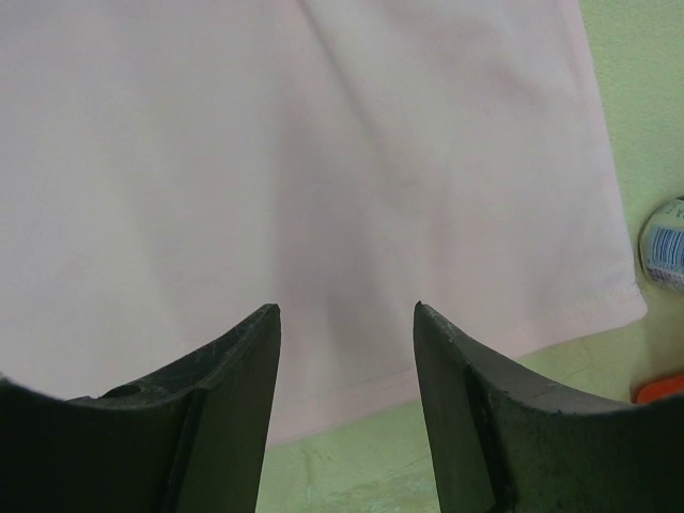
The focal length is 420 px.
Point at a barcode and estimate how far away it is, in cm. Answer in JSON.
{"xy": [665, 244], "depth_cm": 20.2}
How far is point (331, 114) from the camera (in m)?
0.190
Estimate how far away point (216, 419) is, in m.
0.077
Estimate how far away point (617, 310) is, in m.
0.228
